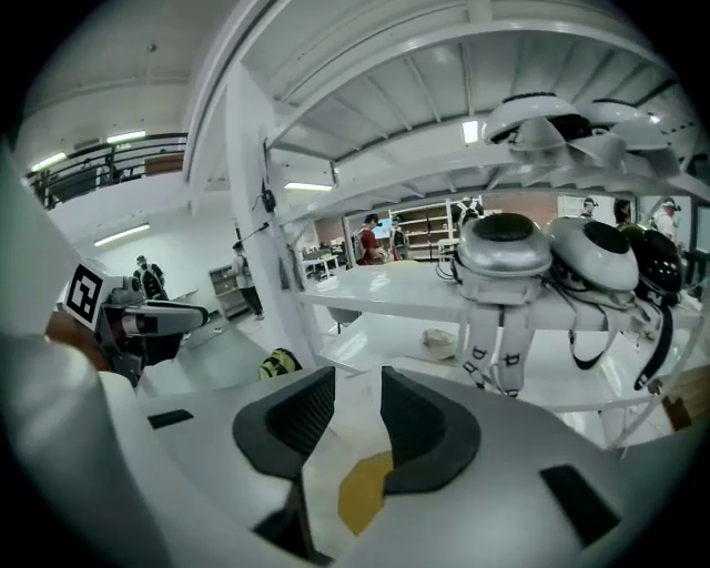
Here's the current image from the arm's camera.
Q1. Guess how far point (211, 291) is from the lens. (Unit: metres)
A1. 3.14

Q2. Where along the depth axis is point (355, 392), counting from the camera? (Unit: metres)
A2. 0.56

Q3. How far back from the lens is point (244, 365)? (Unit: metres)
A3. 1.45

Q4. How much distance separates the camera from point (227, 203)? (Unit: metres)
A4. 3.33

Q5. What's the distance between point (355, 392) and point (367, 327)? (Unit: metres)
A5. 0.65

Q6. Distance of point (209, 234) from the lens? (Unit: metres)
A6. 3.05

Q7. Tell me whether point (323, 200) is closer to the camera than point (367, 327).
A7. Yes

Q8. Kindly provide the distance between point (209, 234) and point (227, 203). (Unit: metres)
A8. 0.94

